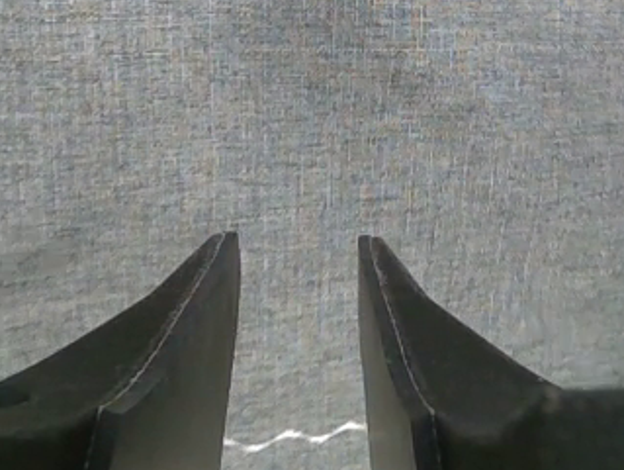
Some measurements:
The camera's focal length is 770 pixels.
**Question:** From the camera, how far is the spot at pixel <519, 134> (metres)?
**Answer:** roughly 0.248 metres

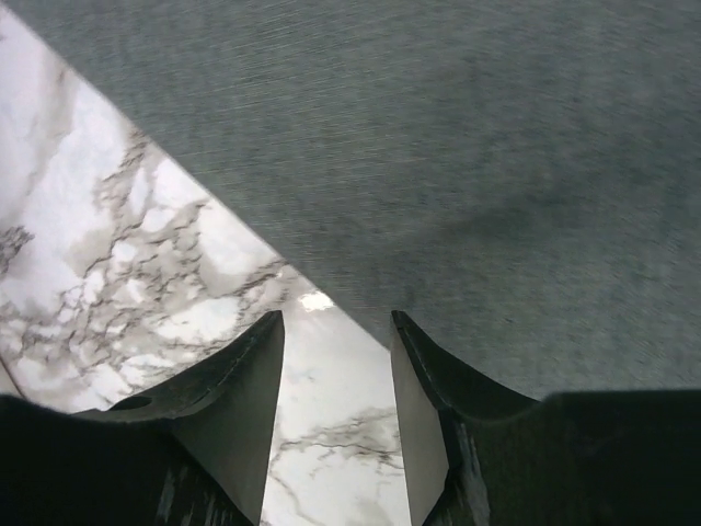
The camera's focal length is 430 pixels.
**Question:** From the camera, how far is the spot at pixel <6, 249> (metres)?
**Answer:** roughly 0.304 metres

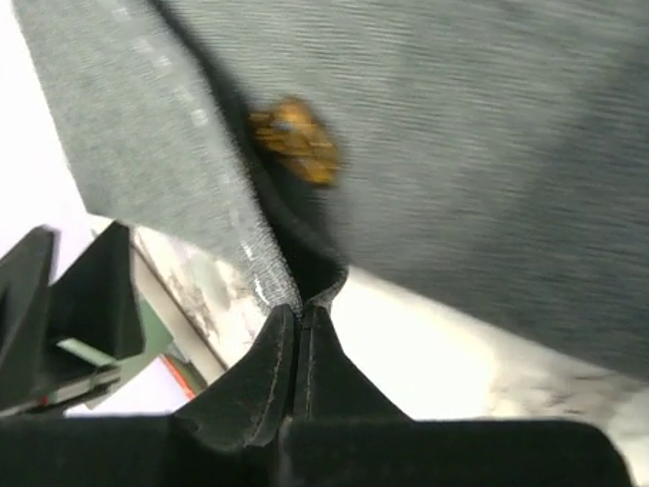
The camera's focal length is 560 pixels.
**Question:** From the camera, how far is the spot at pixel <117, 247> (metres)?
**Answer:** roughly 0.305 metres

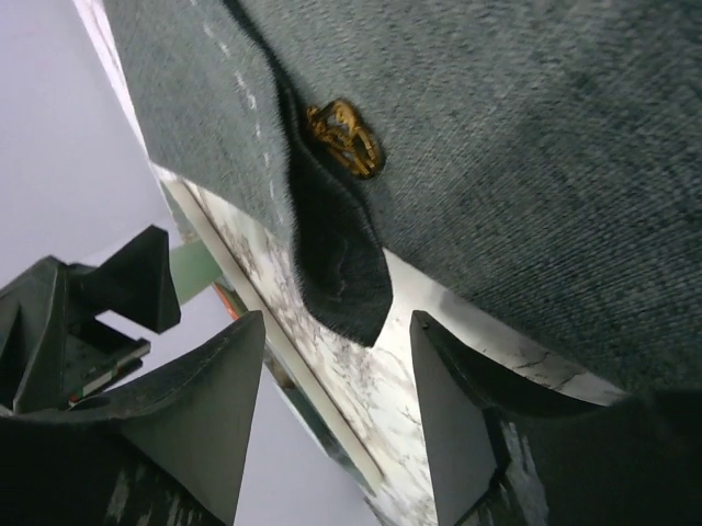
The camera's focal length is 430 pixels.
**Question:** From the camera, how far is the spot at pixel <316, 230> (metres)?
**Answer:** roughly 0.155 metres

